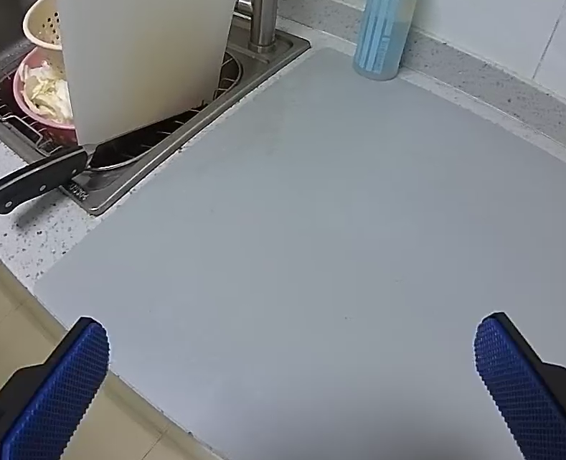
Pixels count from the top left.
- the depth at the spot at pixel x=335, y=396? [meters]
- 0.310 meters
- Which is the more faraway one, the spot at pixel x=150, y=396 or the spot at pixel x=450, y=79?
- the spot at pixel x=450, y=79
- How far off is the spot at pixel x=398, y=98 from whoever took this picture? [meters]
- 0.540 meters
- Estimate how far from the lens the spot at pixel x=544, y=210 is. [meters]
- 0.443 meters
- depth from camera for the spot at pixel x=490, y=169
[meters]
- 0.476 meters
